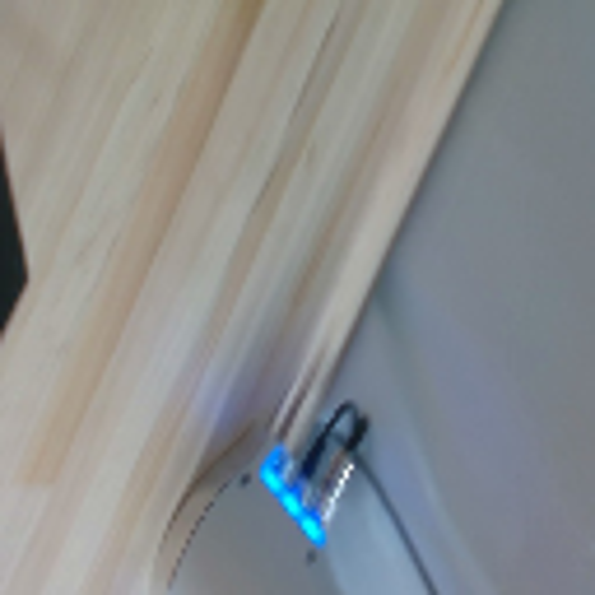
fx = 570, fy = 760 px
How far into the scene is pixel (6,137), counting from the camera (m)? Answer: 0.256
